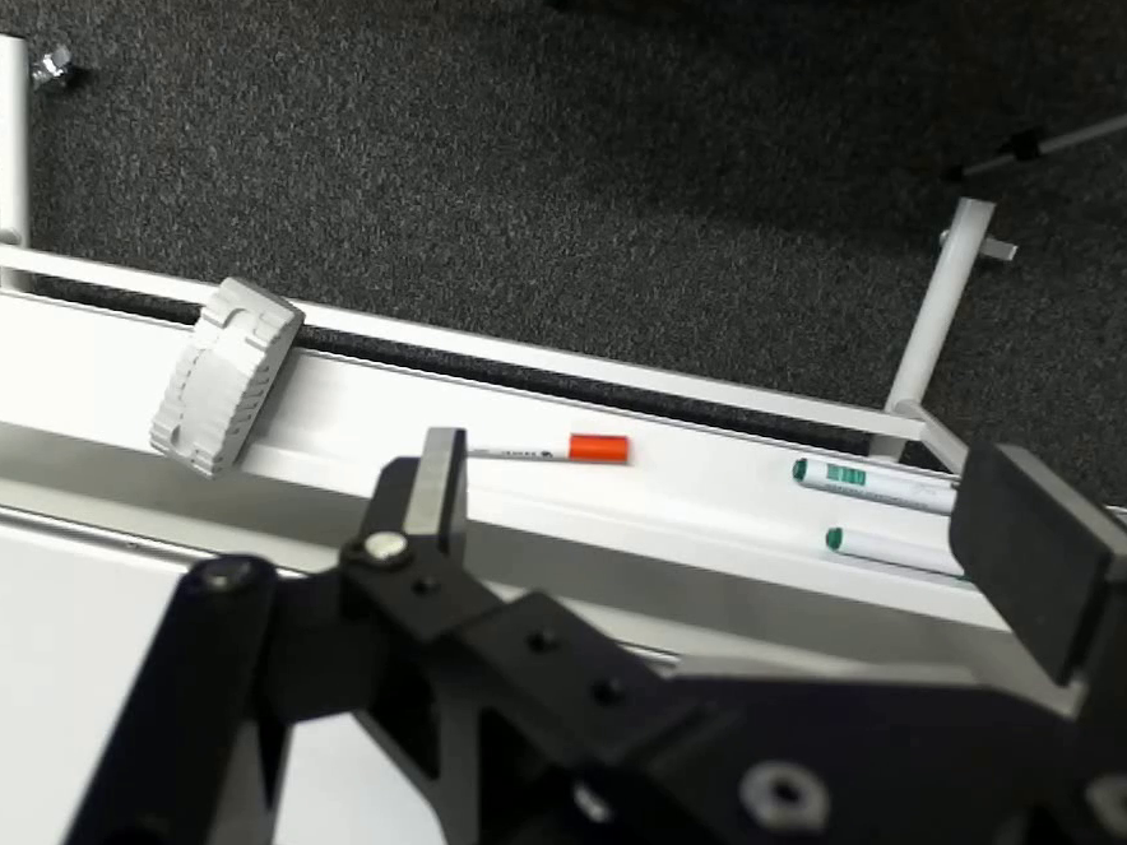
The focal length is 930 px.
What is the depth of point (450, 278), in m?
1.291
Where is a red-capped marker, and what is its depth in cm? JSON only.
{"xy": [599, 450], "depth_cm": 63.4}
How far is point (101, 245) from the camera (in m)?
1.357
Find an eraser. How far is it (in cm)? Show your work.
Location: (225, 374)
Opposite edges: (183, 463), (264, 290)
Span in the image = √((264 − 183)² + (463 − 290)²) = 191 px
Actual span ≈ 12.8 cm
Depth = focal length × actual span ÷ span in the image = 930 × 12.8 ÷ 191 = 62.3 cm
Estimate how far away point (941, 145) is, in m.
1.147
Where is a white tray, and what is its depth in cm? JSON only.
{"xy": [7, 361], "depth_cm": 69.9}
